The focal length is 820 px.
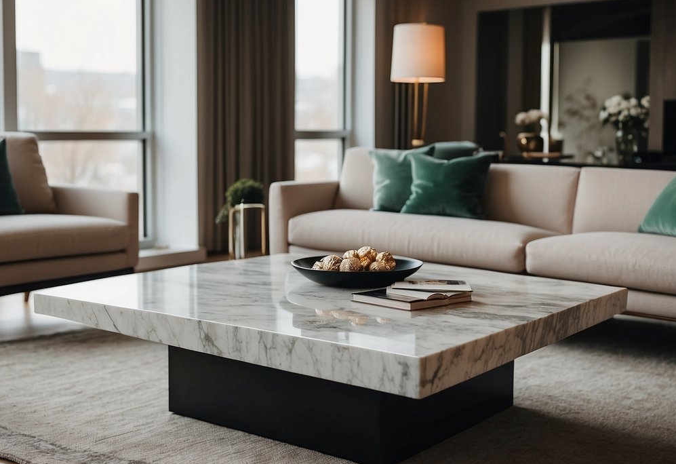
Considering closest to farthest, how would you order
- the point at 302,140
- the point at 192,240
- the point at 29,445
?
the point at 29,445
the point at 192,240
the point at 302,140

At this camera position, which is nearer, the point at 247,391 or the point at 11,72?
the point at 247,391

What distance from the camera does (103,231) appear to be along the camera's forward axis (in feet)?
12.4

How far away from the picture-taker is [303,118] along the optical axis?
6.96 meters

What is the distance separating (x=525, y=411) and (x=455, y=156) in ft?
6.85

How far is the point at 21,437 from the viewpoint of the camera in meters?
2.24

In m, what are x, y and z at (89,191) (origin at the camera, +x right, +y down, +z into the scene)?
(-1.25, -0.20, 4.13)

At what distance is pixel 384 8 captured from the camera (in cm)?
736

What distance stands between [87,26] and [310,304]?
3777mm

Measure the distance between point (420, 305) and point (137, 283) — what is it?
932mm

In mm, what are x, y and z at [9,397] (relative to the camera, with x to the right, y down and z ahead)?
(-1050, 531, 2605)

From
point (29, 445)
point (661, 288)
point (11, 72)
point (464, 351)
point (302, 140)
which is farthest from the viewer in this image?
point (302, 140)

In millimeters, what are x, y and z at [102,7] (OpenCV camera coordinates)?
(-1567, -1489, 5442)

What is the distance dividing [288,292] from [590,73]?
20.2 ft

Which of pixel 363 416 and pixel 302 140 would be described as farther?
pixel 302 140

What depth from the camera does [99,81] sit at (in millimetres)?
5454

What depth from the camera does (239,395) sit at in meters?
2.34

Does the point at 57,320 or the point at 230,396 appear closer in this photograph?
the point at 230,396

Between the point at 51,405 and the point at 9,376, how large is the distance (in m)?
0.40

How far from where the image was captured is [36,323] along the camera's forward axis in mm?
3718

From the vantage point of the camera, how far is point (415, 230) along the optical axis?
3948mm

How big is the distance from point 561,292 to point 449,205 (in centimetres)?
174

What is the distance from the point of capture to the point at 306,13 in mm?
6867
